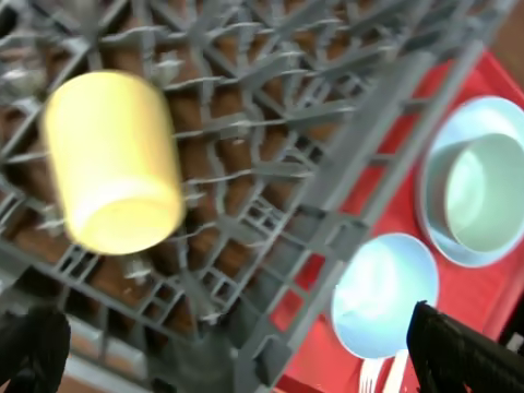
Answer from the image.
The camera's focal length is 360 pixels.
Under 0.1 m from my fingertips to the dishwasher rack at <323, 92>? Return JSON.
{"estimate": false}
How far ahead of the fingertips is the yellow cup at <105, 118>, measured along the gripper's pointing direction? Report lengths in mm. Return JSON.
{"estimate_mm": 107}
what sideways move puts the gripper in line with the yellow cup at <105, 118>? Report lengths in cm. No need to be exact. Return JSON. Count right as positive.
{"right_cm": -7}
